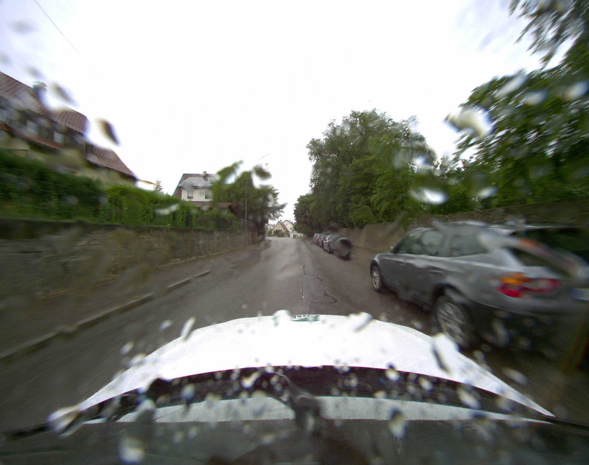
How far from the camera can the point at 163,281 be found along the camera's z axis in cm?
695

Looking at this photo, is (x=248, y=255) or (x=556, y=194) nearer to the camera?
(x=248, y=255)

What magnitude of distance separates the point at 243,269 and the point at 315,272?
336 centimetres

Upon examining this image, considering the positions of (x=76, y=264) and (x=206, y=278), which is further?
(x=206, y=278)

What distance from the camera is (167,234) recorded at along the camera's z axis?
9765 millimetres

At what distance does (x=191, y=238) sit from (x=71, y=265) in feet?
20.9

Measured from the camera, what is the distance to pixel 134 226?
801 cm

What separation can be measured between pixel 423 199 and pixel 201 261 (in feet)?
40.2

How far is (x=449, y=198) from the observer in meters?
10.8

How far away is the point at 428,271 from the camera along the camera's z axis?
11.5 feet

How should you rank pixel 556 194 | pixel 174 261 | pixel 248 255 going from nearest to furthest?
1. pixel 174 261
2. pixel 248 255
3. pixel 556 194

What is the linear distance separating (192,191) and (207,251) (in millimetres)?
22472

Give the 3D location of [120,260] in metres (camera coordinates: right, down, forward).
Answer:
(-5.73, 0.92, 7.10)

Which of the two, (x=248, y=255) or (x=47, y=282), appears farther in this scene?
(x=248, y=255)

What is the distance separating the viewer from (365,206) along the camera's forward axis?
22.2 metres

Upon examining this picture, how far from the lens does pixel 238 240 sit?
2071 centimetres

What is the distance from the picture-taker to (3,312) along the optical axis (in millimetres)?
4218

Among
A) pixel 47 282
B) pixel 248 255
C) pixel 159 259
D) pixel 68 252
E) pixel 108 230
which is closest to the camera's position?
pixel 47 282

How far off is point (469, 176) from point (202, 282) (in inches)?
329

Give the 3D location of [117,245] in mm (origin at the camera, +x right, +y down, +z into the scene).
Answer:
(-5736, 444, 6989)

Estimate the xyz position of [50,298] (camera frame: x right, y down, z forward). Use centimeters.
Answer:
(-560, 150, 498)

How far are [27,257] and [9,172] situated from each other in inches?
89.3

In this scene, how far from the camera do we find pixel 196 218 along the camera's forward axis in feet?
43.4
